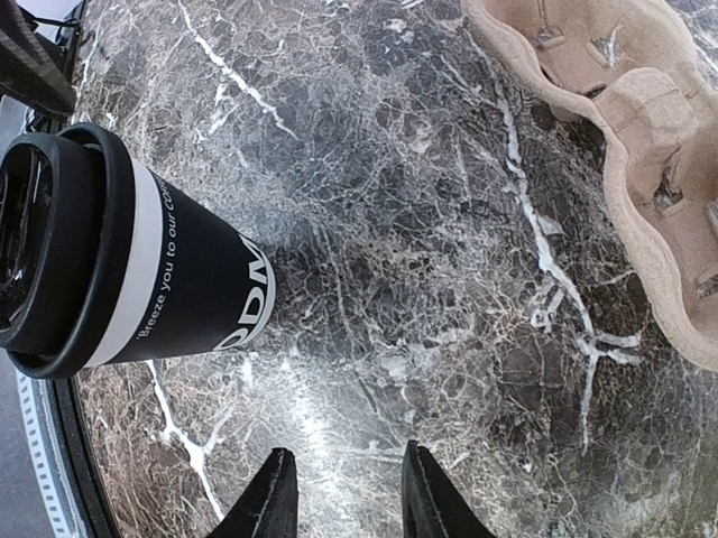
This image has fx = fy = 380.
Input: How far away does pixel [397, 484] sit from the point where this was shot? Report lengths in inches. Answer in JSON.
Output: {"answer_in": 6.3}
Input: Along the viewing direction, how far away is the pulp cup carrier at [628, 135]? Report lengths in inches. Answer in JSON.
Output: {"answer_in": 4.7}
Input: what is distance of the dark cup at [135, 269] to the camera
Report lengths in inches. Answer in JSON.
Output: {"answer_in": 3.9}
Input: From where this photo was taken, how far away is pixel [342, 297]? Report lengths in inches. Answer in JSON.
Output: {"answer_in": 7.3}
